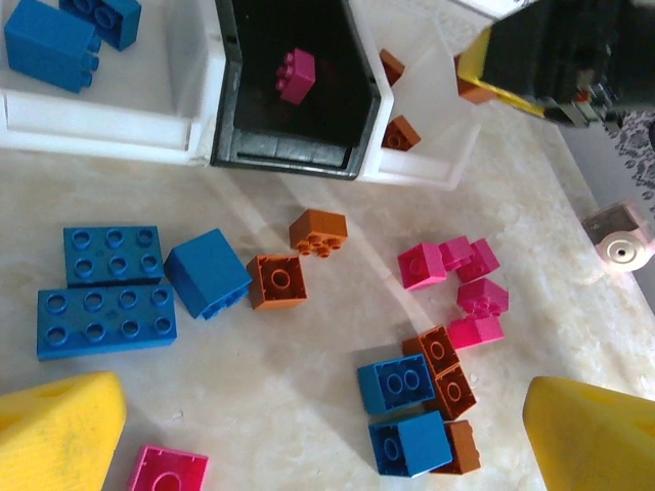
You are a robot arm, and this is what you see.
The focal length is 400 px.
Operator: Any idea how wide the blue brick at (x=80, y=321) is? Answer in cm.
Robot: 3.3 cm
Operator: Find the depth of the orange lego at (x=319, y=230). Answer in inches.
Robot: 11.1 in
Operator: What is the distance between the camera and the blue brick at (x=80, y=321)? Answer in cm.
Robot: 19.6 cm
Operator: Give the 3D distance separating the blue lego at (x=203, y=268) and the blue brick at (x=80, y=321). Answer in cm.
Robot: 6.5 cm
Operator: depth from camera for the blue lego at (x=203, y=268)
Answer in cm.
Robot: 22.8 cm
